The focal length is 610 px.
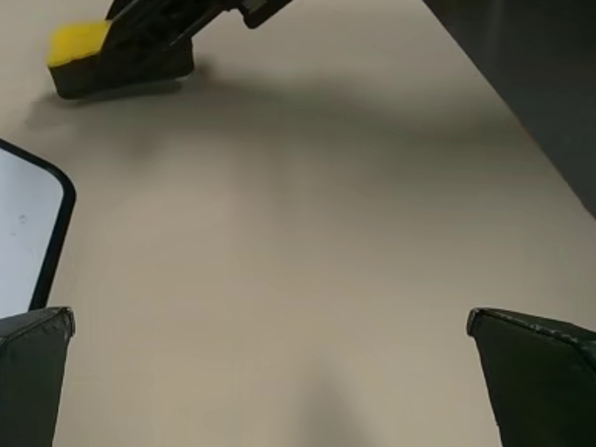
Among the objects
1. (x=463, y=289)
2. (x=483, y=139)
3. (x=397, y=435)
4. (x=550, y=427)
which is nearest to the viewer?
(x=550, y=427)

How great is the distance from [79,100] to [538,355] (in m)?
0.266

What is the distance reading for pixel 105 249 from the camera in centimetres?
20.5

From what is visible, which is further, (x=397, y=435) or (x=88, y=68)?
(x=88, y=68)

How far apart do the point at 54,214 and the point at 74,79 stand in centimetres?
11.6

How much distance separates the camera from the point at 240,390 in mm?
157

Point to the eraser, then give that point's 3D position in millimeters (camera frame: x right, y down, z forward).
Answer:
(79, 45), at (-105, -86, 289)

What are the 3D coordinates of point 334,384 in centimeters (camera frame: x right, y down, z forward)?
(0.9, 4.2, 15.8)

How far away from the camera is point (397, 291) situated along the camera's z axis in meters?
0.186

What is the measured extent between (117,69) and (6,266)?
14.6cm

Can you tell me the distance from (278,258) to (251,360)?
0.142 ft

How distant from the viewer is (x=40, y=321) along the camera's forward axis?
0.085 metres

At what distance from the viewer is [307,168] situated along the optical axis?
0.787 ft

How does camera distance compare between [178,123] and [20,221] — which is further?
[178,123]

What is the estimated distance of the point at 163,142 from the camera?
0.260 m

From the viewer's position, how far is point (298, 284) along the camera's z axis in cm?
18.9

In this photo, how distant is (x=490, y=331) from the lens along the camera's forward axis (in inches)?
3.90

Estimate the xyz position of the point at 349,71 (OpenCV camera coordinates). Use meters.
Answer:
(0.024, -0.072, 0.302)
